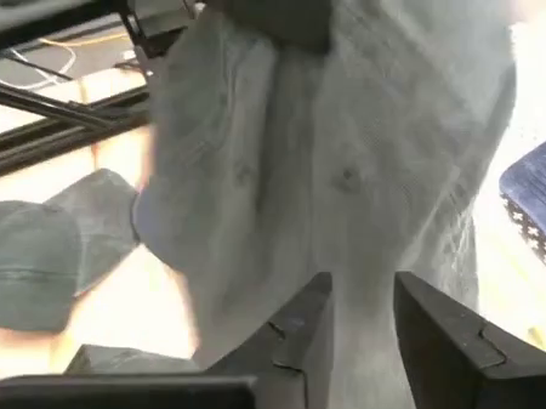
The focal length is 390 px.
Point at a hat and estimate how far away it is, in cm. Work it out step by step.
Location: (26, 254)
Endpoints: (22, 202), (56, 331)
Apparent size = √((56 − 22)² + (331 − 202)²) = 133 px
True size ≈ 14.5 cm
Depth = focal length × true size ÷ apparent size = 390 × 14.5 ÷ 133 = 42.5 cm
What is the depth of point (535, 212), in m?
0.26
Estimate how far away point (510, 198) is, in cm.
28.0
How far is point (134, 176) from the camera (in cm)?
53.7
